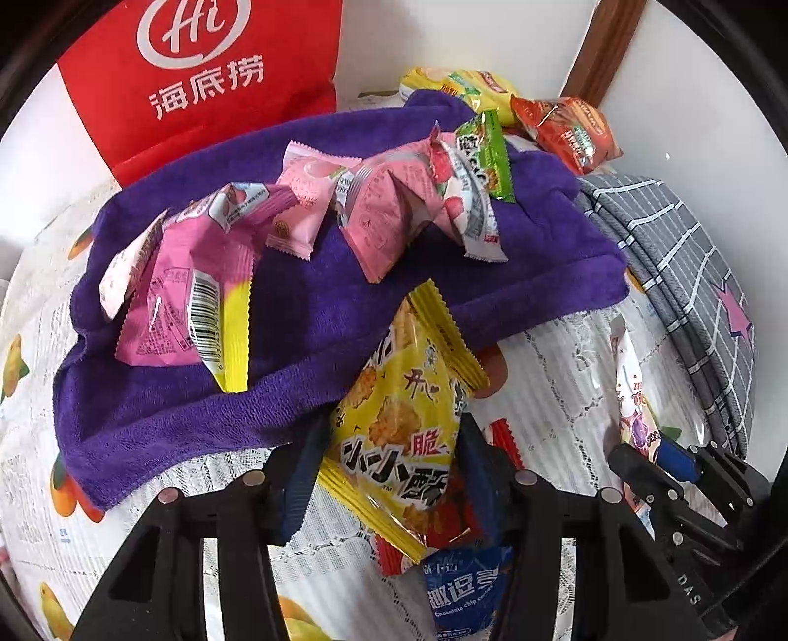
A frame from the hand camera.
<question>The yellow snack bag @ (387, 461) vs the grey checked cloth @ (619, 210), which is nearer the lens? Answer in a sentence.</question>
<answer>Of the yellow snack bag @ (387, 461) and the grey checked cloth @ (619, 210), the one in front from the camera's view is the yellow snack bag.</answer>
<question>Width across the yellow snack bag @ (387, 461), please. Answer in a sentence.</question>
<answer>The real width of the yellow snack bag @ (387, 461) is roughly 4 cm.</answer>
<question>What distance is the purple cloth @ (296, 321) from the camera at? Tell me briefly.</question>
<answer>The depth of the purple cloth @ (296, 321) is 15 cm.</answer>
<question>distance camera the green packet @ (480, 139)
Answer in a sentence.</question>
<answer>The estimated depth of the green packet @ (480, 139) from the camera is 17 cm.</answer>
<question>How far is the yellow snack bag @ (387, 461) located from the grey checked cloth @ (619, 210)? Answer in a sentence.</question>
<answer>Going straight from the yellow snack bag @ (387, 461) to the grey checked cloth @ (619, 210) covers 27 cm.</answer>
